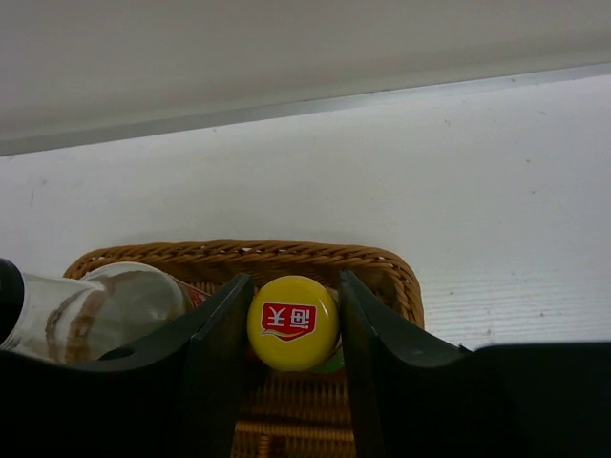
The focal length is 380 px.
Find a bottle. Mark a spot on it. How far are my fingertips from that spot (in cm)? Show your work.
Where the fingertips would meet: pixel (294, 281), depth ≈ 14.9 cm
Bottle: pixel (293, 317), depth ≈ 12.4 cm
Forward = object depth - fingertip depth = 12.4 - 14.9 = -2.5 cm
Right of the fingertips ≈ 0.0 cm
Down from the fingertips ≈ 0.9 cm
Straight-line distance = sqrt(forward^2 + right^2 + down^2) = sqrt((-2.5)^2 + 0.0^2 + 0.9^2) = 2.7 cm
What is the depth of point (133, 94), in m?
0.422
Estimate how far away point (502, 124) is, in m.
0.367
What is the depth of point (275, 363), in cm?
12.3
